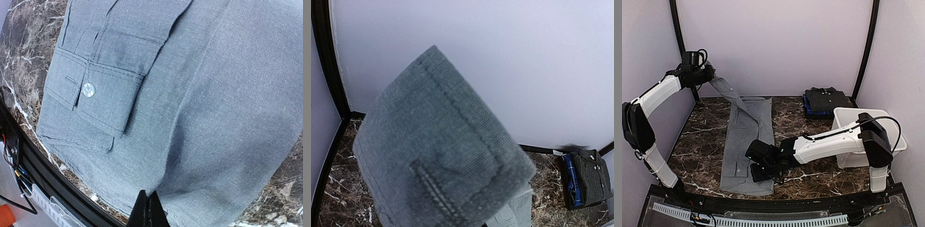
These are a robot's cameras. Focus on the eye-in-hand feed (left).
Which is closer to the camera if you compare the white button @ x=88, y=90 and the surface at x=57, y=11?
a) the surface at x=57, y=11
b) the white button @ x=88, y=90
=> b) the white button @ x=88, y=90
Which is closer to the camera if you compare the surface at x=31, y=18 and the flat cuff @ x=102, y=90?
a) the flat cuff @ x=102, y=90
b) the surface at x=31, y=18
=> a) the flat cuff @ x=102, y=90
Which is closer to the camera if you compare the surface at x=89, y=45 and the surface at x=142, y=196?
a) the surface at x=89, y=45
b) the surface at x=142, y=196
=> b) the surface at x=142, y=196
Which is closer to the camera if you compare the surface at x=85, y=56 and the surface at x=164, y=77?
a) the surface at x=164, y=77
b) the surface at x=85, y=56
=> a) the surface at x=164, y=77
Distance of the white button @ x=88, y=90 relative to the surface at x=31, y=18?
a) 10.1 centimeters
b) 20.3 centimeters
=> b) 20.3 centimeters
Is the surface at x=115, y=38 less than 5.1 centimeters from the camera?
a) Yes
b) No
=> b) No
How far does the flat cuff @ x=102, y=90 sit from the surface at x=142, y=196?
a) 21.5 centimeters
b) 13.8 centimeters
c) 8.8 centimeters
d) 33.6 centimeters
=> c) 8.8 centimeters
